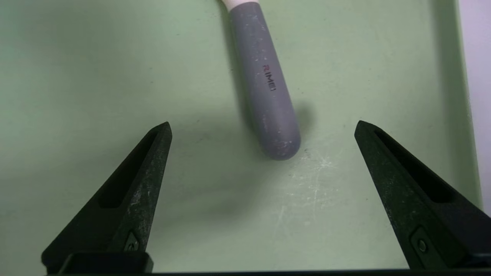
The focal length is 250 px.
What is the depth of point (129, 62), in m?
0.136
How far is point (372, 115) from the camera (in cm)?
15.9
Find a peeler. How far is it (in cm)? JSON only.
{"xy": [264, 84], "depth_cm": 12.8}
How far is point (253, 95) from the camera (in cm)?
13.1
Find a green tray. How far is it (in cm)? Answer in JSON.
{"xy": [96, 76], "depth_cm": 13.4}
